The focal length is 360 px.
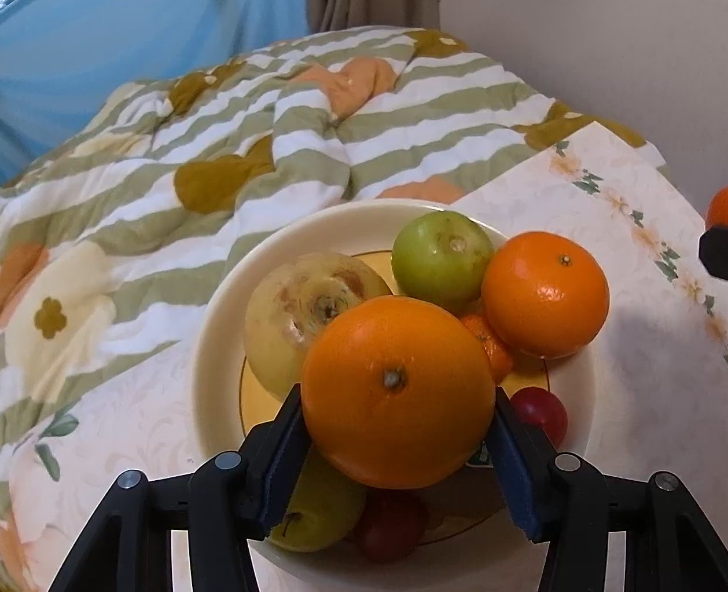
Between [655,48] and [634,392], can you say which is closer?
[634,392]

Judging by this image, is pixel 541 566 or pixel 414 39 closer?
pixel 541 566

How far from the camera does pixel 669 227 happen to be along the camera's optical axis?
0.738 ft

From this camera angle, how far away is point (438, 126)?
588mm

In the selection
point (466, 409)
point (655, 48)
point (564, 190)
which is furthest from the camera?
point (655, 48)

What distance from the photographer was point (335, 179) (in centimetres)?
47.0

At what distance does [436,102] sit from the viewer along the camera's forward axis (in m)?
0.632

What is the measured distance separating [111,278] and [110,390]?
35.2 cm

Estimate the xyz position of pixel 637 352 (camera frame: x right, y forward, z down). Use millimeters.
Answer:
(173, 176, 36)

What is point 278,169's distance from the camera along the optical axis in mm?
445

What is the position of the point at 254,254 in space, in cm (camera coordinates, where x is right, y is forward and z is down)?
(-6.0, 18.8, -2.3)

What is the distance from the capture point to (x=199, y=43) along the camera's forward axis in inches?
35.73

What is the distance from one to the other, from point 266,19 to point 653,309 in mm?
1387

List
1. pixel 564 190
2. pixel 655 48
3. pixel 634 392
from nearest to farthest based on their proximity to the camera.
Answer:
pixel 634 392 < pixel 564 190 < pixel 655 48

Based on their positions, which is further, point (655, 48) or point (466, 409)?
point (655, 48)

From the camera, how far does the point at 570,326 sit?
0.405 ft

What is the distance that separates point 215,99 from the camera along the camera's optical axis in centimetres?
69.8

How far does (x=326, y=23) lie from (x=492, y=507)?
1350 mm

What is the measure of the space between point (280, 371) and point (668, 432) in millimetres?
224

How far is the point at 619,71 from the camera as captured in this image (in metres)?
0.535

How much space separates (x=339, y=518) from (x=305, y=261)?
10.1cm

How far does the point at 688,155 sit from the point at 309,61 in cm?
92.4

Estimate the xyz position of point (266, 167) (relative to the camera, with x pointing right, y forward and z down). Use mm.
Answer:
(-148, 495, -190)
